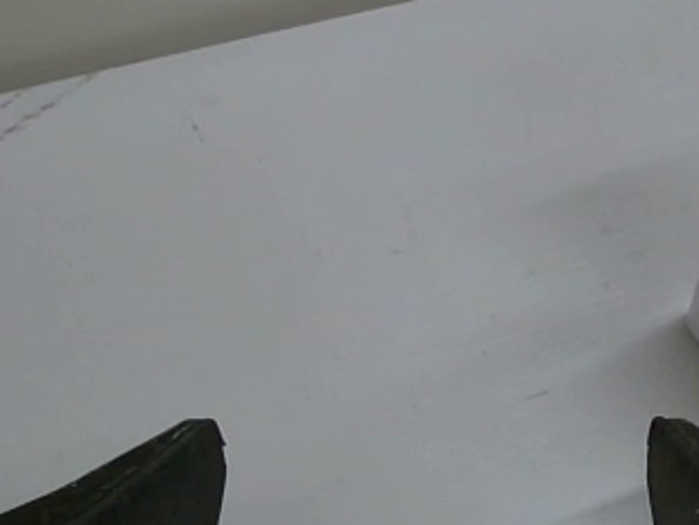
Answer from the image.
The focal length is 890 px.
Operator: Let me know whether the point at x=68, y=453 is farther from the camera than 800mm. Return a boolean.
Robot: false
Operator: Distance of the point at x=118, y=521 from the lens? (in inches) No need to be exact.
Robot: Around 4in.
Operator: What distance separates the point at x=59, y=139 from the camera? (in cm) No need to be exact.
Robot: It's roughly 48cm from the lens.
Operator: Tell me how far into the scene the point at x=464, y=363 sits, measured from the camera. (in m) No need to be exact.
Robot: Approximately 0.38m.
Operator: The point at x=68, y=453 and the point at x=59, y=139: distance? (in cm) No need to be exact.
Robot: Approximately 18cm.
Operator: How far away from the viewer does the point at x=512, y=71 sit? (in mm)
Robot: I'd say 488mm.
